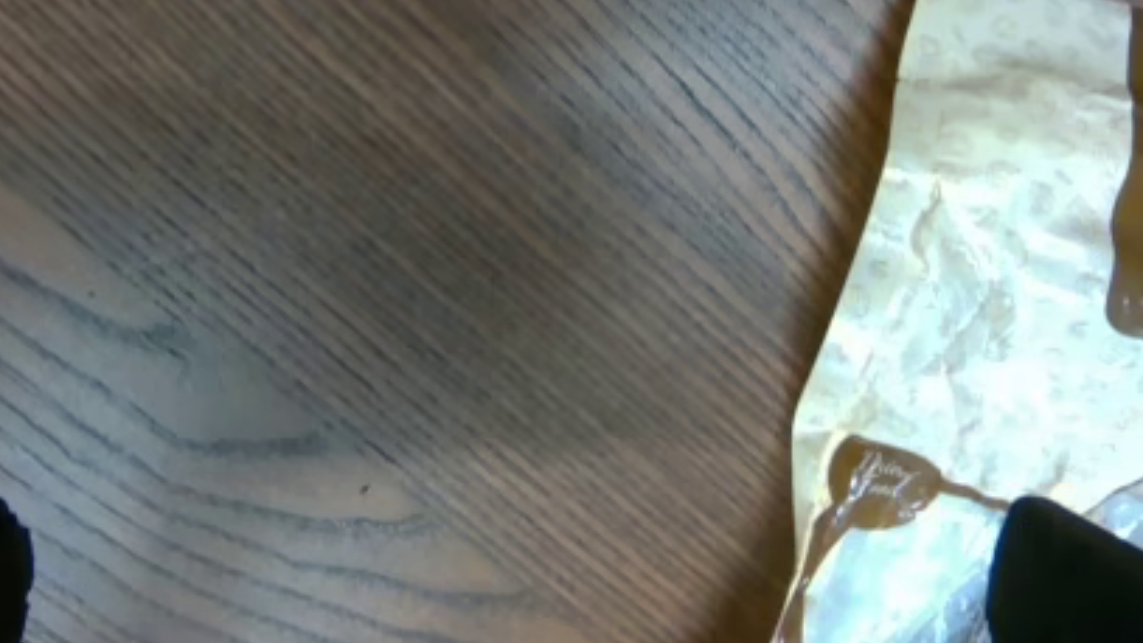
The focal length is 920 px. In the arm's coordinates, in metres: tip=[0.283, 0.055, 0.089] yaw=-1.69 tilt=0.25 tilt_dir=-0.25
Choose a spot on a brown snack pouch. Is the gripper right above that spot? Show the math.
Brown snack pouch: at (1105, 346)
Going straight down, the gripper lands at: (477, 286)
Offset right in the image: about 0.137 m
Offset up in the image: about -0.013 m
Image right, in the arm's axes = (cos(yaw), sin(yaw)) = (cos(-1.69), sin(-1.69)) = (-0.119, -0.993)
Image up, in the arm's axes = (-sin(yaw), cos(yaw)) = (0.993, -0.119)
Move = offset right * image right + offset up * image up = 0.137 * (-0.119, -0.993) + (-0.013) * (0.993, -0.119) = (-0.029, -0.134) m
Target = tip + move = (0.283, 0.055) + (-0.029, -0.134) = (0.254, -0.079) m
Length of the move = sqrt((-0.029)^2 + (-0.134)^2) = 0.137 m
Lined up (within 0.02 m)? 0.137 >= 0.02, so no
